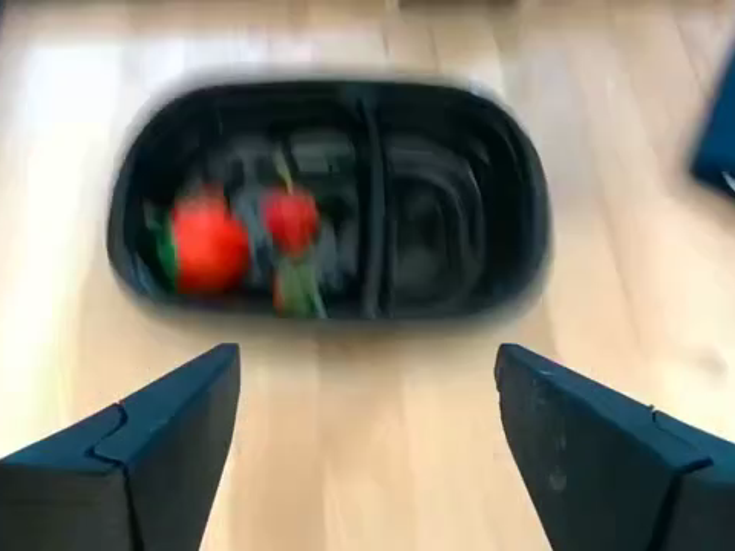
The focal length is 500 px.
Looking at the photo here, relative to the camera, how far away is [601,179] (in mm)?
344

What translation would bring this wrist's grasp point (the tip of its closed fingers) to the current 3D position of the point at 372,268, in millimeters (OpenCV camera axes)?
(2, -24, 167)

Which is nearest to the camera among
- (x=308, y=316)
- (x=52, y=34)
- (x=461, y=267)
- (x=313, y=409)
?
(x=308, y=316)

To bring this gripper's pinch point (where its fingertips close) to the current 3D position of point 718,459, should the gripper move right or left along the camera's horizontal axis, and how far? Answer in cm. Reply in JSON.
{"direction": "right", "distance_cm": 4.1}

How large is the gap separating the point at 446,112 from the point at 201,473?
27.8 centimetres

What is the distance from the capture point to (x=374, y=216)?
0.289 m

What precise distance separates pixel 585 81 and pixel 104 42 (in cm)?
36.3

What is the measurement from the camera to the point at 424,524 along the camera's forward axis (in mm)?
260

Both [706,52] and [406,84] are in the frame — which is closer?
[406,84]

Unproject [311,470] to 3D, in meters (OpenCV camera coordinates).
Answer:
(-0.031, 0.106, 0.266)

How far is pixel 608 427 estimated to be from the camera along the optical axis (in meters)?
0.071

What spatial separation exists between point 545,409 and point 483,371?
210 mm

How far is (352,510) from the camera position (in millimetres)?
260

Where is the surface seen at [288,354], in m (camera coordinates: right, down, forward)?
(-0.047, 0.046, 0.288)

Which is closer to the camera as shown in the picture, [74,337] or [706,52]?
[74,337]

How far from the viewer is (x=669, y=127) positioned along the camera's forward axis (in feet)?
1.192

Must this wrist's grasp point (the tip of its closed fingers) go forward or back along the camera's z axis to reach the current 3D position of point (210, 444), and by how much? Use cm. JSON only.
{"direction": "back", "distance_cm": 2.6}

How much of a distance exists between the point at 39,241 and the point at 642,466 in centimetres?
34.6

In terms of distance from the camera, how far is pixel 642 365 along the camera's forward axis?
0.299 metres

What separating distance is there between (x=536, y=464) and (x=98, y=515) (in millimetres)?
72

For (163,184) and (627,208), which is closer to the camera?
(163,184)

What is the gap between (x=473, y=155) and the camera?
322mm

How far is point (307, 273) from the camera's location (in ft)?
0.935

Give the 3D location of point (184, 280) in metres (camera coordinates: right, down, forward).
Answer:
(-0.103, 0.003, 0.271)

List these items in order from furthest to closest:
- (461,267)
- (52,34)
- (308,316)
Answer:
(52,34) > (461,267) > (308,316)

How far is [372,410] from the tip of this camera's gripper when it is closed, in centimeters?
17.9

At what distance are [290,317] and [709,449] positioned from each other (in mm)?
200
